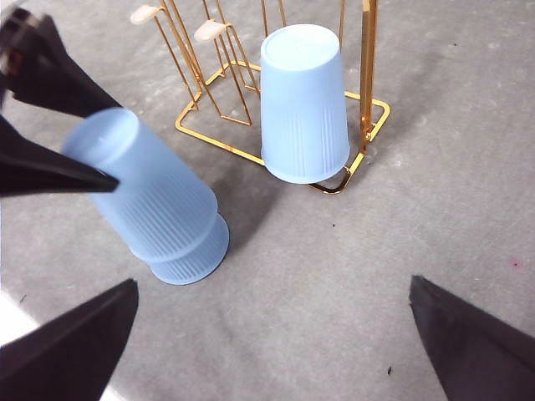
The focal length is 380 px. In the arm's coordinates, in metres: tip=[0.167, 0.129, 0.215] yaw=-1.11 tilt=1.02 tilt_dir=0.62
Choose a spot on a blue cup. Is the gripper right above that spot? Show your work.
Blue cup: at (162, 209)
Where the gripper would land: (339, 392)
Offset right in the picture ≈ -0.105 m
Offset up in the picture ≈ 0.105 m
Picture right, in the arm's axes = (cos(yaw), sin(yaw)) = (cos(-1.11), sin(-1.11)) = (0.445, -0.896)
Picture up, in the arm's axes = (-sin(yaw), cos(yaw)) = (0.896, 0.445)
Move = offset right × picture right + offset up × picture up = -0.105 × (0.445, -0.896) + 0.105 × (0.896, 0.445) = (0.047, 0.141) m
Target = tip + move = (0.167, 0.129) + (0.047, 0.141) = (0.214, 0.270) m
Length of the move = √(0.047² + 0.141²) = 0.149 m
Lined up (within 0.02 m)? 0.149 ≥ 0.02, so no
